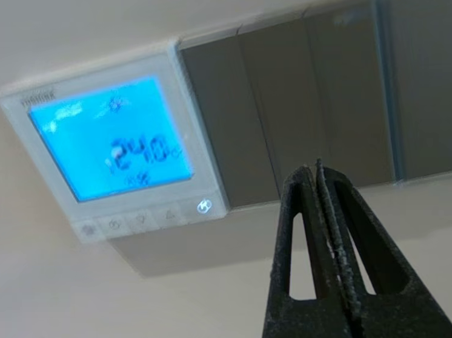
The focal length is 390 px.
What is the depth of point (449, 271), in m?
0.230
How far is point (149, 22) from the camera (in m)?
0.169
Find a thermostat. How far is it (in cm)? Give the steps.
Position in the image: (103, 120)
Endpoints: (87, 66), (136, 233)
Size in the image = √((136 - 87)² + (233 - 66)²) = 174 px
Physical size ≈ 8.4 cm
Depth = focal length · physical size / size in the image = 390 · 8.4 / 174 = 18.8 cm
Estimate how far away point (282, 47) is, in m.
0.159
